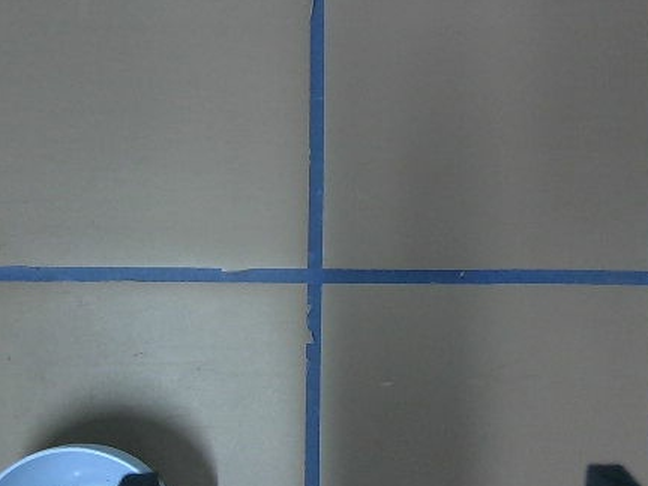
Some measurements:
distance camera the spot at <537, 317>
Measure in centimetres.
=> About 48.6 centimetres.
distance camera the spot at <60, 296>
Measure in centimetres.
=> About 48.3 centimetres.
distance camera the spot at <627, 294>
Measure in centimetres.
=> About 48.4 centimetres.
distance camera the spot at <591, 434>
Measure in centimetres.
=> About 49.4 centimetres.
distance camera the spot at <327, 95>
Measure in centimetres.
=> About 47.0 centimetres.
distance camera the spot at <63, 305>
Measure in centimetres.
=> About 48.3 centimetres.
